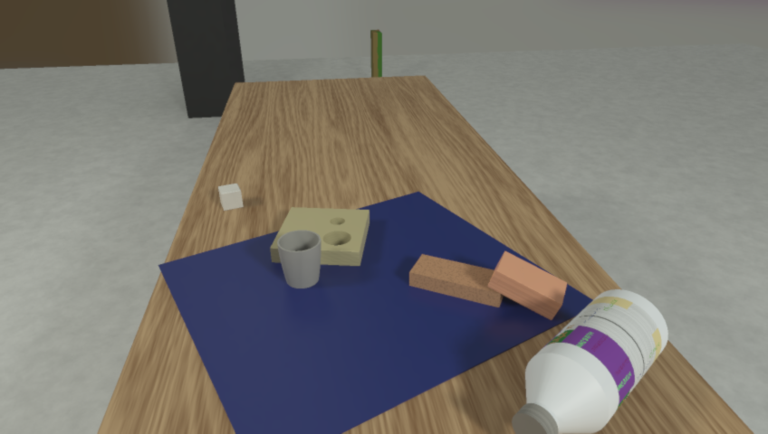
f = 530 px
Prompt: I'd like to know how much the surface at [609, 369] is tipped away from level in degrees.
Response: 39 deg

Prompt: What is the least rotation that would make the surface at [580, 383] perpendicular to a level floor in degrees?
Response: 48 deg

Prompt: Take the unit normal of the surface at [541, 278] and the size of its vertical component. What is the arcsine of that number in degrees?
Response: 72 deg

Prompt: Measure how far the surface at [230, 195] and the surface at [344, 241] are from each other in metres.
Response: 0.20m

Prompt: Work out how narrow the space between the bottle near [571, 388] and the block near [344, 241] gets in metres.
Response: 0.25m

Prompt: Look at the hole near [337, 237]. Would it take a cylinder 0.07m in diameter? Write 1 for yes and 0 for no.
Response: 0

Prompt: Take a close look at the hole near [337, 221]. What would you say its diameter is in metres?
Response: 0.02m

